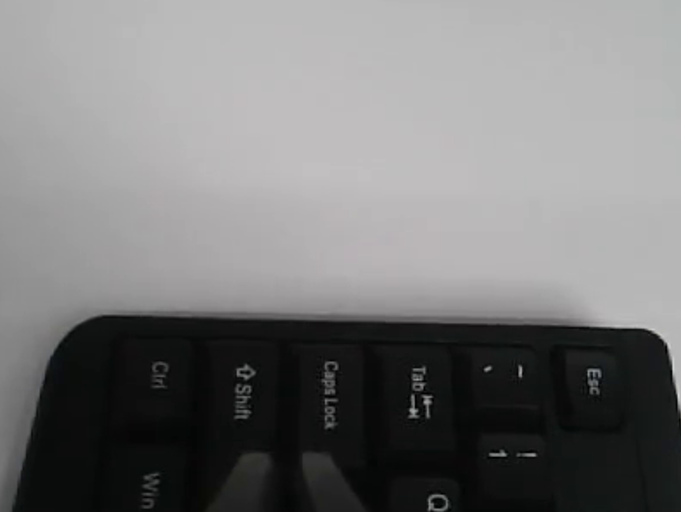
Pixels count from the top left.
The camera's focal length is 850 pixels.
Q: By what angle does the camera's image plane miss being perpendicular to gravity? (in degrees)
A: roughly 29°
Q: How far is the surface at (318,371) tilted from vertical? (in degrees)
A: roughly 87°
